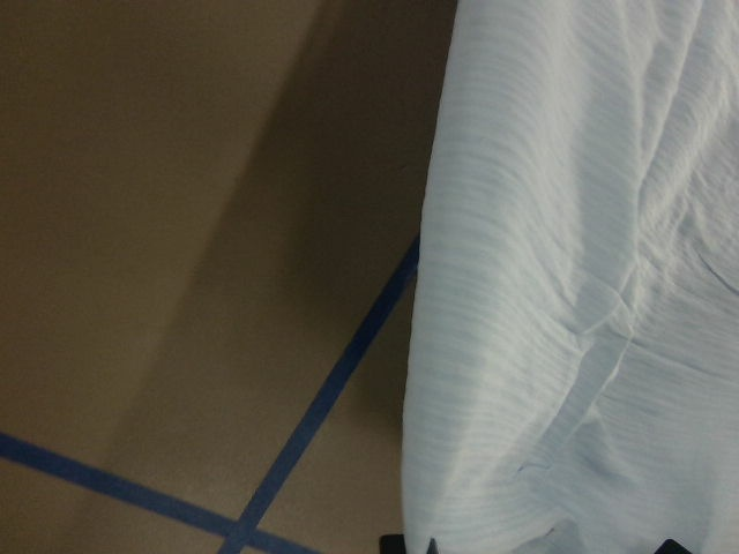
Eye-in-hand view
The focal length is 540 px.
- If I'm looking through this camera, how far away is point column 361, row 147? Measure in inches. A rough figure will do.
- 9in
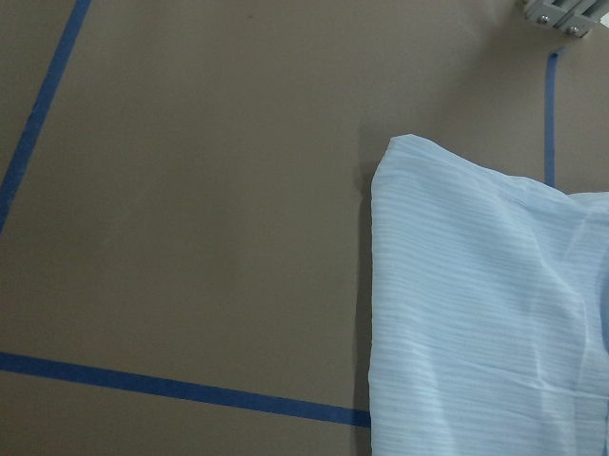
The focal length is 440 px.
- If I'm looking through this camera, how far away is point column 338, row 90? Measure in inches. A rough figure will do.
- 14in
